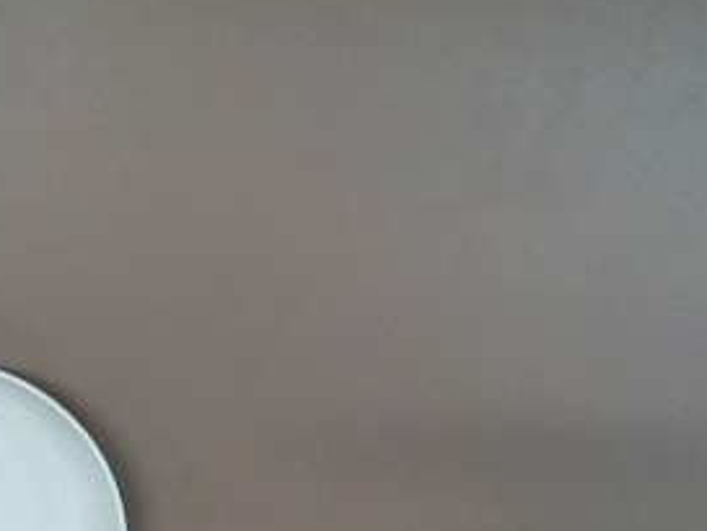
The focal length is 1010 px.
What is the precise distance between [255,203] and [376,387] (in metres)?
0.118

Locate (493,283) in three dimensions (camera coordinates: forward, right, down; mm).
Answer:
(558, 72, 11)

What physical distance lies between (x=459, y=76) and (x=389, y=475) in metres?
0.213

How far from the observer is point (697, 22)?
1.873 ft

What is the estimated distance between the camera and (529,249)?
56.0 cm

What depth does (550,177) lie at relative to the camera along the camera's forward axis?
1.838 ft

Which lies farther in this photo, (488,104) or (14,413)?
(488,104)

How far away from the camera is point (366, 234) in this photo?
0.542 m

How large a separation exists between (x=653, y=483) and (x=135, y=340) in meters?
0.299

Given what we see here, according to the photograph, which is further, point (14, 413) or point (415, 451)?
point (415, 451)

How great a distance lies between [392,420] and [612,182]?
0.170 metres

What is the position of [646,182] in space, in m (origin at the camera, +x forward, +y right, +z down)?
(0.571, 0.150, -0.041)

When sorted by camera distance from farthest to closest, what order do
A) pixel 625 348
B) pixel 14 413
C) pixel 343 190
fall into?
pixel 625 348
pixel 343 190
pixel 14 413

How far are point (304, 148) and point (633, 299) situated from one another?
19.6 centimetres

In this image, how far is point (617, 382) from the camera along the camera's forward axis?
0.574m

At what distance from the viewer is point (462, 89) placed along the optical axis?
54.8 centimetres

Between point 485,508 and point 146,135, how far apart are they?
274 mm

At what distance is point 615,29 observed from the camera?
22.14 inches

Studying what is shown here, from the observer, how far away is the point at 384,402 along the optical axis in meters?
0.549

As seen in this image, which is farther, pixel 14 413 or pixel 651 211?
pixel 651 211

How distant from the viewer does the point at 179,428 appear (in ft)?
1.731

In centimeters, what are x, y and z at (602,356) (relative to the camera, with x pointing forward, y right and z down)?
(57.2, 13.2, 5.1)

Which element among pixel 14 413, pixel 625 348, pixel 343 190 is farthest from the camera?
pixel 625 348
